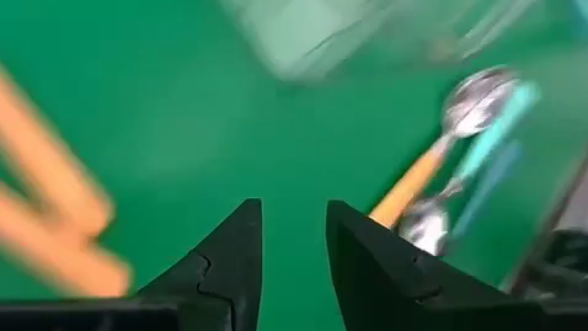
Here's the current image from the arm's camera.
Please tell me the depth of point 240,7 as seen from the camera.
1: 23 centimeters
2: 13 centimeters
1
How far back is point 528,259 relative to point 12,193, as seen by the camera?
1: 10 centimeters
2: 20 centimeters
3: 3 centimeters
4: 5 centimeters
2
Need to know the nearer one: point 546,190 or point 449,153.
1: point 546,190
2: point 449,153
2
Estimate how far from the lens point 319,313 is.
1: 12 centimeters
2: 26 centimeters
2
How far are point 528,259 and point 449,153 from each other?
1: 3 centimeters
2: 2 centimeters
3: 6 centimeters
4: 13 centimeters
4
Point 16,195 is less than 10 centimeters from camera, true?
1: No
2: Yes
1
